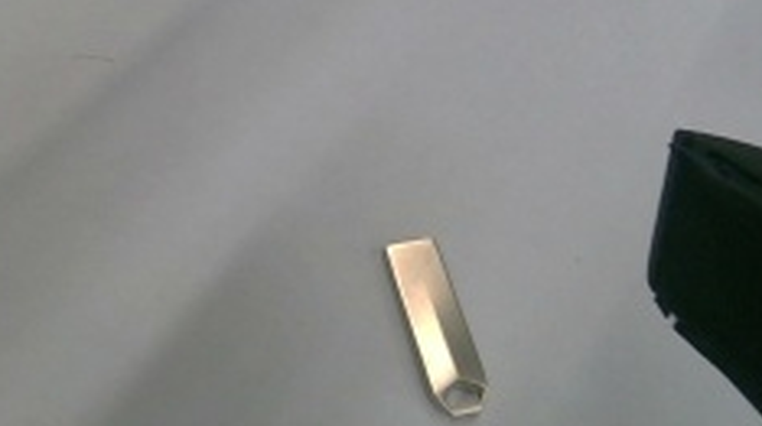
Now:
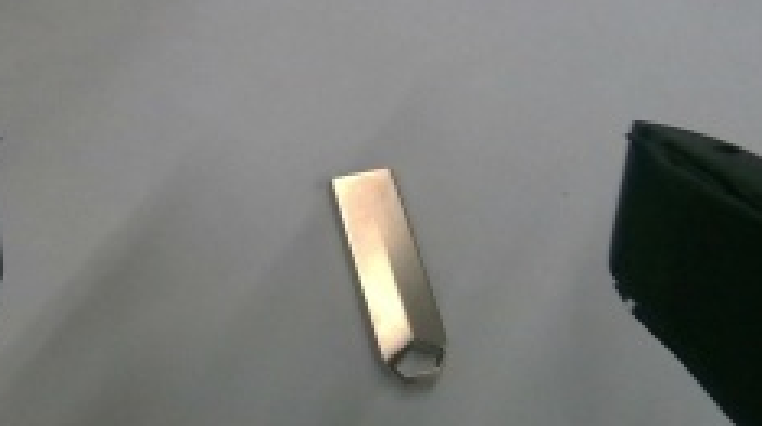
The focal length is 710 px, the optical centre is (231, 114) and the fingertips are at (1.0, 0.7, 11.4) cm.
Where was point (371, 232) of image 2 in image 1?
[420, 290]
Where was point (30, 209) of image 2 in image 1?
[131, 275]
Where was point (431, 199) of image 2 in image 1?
[469, 265]
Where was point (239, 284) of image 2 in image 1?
[309, 333]
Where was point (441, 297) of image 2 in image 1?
[479, 344]
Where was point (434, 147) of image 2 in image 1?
[471, 222]
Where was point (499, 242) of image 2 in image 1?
[529, 299]
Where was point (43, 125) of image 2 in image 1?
[139, 205]
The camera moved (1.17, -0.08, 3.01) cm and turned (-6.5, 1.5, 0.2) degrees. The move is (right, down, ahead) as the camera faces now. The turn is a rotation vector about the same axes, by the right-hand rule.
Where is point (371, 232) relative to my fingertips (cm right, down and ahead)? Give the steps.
In image 1: (420, 290)
Lens distortion: small
Without the rotation = (420, 290) rotated by (6.5, -1.5, -0.2) degrees = (397, 205)
Disparity in y = 205 - 232 = -27 px
Pixels from centre = 205 - 114 = 91 px
Depth = (focal length · move down - pixels from centre · move ahead) / disparity = (710 · (-0.08) - 91 · 3.01) / (-27) = (-56.8 - 273.91) / (-27) = -330.71 / (-27) = 12.2 cm
Right of the camera = (x - centre x) · depth / focal length = (371 - 231) · 12.2 / 710 = 2.4 cm
Down from the camera = (y - centre y) · depth / focal length = (232 - 114) · 12.2 / 710 = 2.0 cm
Offset = (right, down, depth) - fingertips = (2.4, 2.0, 12.2) - (1.0, 0.7, 11.4) = (1.4, 1.3, 0.8) cm
Is that point where the fingertips would close? maybe
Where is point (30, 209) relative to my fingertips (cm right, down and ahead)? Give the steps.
In image 1: (131, 275)
Lens distortion: small
Without the rotation = (131, 275) rotated by (6.5, -1.5, -0.2) degrees = (114, 193)
Disparity in x = 114 - 30 = 84 px
Pixels from centre = 114 - 231 = -117 px
Depth = (focal length · move right - pixels from centre · move ahead) / disparity = (710 · 1.17 - (-117) · 3.01) / 84 = (830.7 - (-352.17)) / 84 = 1182.87 / 84 = 14.1 cm
Right of the camera = (x - centre x) · depth / focal length = (30 - 231) · 14.1 / 710 = -4.0 cm
Down from the camera = (y - centre y) · depth / focal length = (209 - 114) · 14.1 / 710 = 1.9 cm
Offset = (right, down, depth) - fingertips = (-4.0, 1.9, 14.1) - (1.0, 0.7, 11.4) = (-5.0, 1.2, 2.7) cm
Is that point where the fingertips would close? no
